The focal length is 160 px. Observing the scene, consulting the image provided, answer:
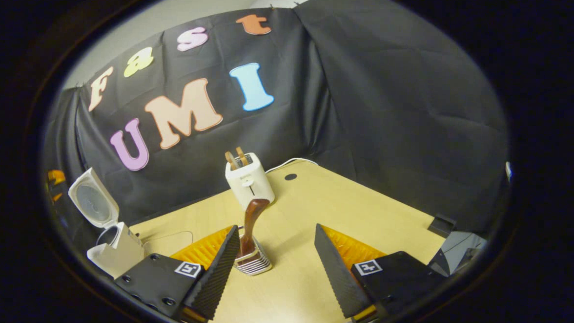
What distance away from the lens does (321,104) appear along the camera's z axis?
2.796ft

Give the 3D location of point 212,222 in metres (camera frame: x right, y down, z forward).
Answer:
(-0.275, 0.257, 0.493)

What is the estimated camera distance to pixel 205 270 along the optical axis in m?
0.062

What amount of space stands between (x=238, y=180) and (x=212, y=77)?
0.657 metres

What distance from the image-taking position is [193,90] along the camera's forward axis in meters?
0.628

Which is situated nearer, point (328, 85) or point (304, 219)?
point (304, 219)

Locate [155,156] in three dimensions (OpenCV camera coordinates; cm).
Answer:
(-69.3, -3.9, 61.5)

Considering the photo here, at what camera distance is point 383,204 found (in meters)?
0.373

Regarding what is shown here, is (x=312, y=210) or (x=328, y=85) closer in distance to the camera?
(x=312, y=210)

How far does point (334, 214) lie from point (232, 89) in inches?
31.21

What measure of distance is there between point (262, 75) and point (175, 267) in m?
0.927

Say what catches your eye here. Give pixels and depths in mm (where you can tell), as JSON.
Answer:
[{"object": "light wood-grain counter", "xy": [356, 204], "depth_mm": 412}, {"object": "ribbed wire chopstick holder", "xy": [254, 263]}]

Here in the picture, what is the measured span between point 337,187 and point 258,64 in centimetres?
82.2

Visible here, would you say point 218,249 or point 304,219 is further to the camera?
point 304,219

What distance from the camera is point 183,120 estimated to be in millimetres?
648

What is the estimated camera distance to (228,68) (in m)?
0.673

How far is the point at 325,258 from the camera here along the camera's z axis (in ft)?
0.330

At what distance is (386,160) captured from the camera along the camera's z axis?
2.352 feet
